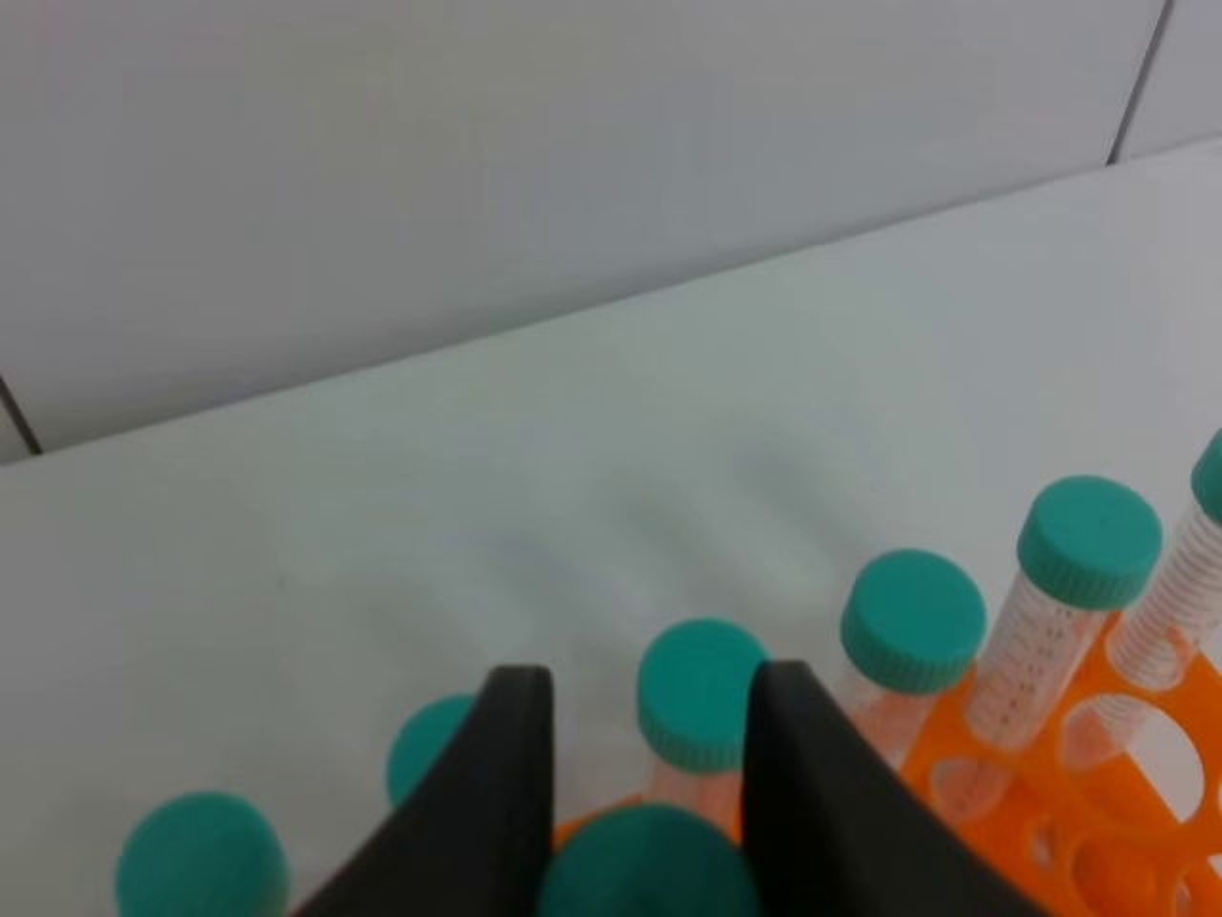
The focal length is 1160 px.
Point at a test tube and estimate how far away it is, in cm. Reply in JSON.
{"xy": [648, 866], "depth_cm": 10.0}
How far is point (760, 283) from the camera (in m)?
0.39
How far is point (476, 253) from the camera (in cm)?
36.7
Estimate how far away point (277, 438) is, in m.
0.34
